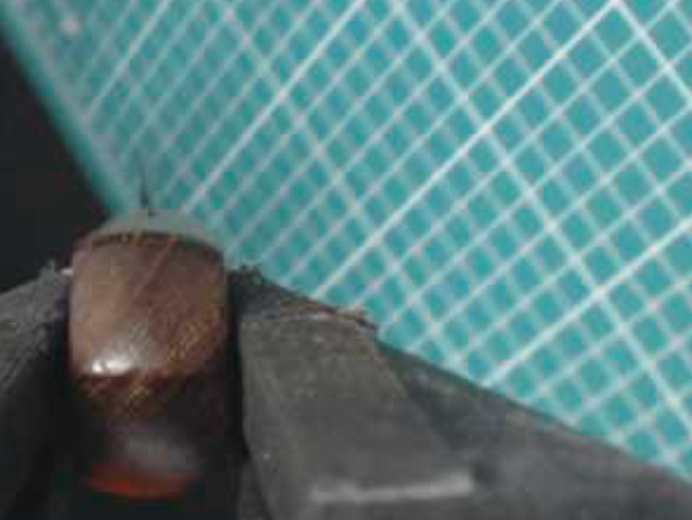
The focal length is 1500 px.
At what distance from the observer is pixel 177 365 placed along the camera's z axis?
0.128 m

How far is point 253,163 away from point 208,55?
3.7 centimetres

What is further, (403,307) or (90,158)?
(90,158)

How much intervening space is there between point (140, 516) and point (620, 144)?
24.8 centimetres

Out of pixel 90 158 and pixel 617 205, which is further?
pixel 90 158

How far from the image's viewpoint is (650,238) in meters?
0.366

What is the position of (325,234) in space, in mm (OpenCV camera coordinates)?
(-6, -8, 440)

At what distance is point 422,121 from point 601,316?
0.072 meters

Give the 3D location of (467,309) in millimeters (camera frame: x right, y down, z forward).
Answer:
(32, 13, 410)

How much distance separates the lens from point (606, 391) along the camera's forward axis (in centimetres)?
38.5

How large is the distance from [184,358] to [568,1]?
25.9 centimetres

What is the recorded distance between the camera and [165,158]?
1.589ft

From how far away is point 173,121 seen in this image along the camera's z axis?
478mm

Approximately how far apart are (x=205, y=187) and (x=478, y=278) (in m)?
0.108

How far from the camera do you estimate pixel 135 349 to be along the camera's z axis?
0.128 m

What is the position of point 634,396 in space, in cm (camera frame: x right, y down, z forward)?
(7.0, 3.4, 37.9)

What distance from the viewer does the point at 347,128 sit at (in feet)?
1.399

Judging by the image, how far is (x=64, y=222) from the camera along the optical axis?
52.8 cm

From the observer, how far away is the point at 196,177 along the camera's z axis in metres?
0.476

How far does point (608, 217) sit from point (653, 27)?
0.048m
